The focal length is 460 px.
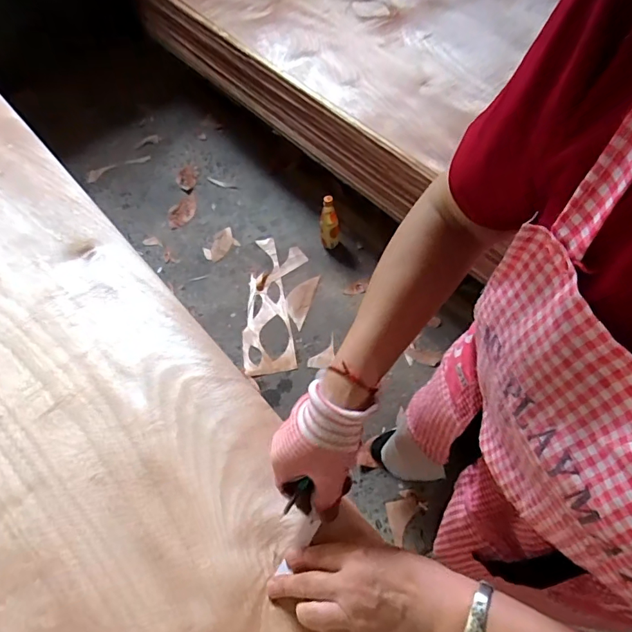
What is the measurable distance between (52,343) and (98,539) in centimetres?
23.8

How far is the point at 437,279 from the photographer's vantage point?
1.358ft

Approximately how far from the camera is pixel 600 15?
0.20 m

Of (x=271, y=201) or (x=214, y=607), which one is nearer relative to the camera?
(x=214, y=607)

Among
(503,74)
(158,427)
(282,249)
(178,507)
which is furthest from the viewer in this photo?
(282,249)

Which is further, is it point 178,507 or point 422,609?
point 178,507

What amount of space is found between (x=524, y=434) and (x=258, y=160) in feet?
5.54

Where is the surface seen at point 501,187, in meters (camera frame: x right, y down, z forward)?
(0.121, -0.084, 0.297)

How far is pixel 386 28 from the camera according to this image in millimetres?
1475

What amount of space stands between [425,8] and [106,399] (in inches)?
64.67

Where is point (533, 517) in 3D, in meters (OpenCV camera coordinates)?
(0.149, 0.138, 0.313)

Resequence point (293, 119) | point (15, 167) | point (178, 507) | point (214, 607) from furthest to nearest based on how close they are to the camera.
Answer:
point (293, 119) → point (15, 167) → point (178, 507) → point (214, 607)

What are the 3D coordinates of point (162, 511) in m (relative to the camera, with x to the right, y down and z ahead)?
(-0.145, 0.185, 0.430)

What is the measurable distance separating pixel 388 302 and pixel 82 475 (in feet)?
1.12

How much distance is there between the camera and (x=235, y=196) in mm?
1750

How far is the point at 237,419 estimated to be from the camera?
494 millimetres

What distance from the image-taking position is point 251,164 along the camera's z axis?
1.89 m

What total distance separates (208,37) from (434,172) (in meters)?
1.00

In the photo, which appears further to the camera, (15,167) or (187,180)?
(187,180)

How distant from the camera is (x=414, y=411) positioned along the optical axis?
715mm

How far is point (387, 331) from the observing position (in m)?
0.39

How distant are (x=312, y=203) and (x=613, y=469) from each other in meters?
1.65

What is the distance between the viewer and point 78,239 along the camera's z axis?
64.3cm
